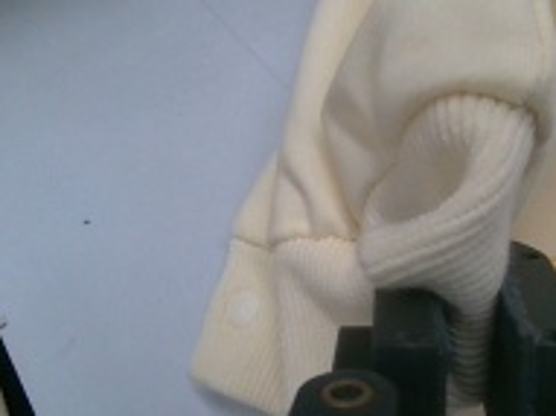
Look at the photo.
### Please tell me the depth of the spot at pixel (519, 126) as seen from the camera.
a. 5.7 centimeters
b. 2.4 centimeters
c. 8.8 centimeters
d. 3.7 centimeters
c

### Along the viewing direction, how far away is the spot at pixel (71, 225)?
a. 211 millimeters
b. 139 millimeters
a

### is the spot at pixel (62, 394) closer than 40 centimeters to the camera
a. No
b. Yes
b

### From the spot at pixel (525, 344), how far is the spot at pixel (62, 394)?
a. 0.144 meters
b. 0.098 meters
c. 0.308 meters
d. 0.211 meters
a

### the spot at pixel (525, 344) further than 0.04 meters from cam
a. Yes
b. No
a

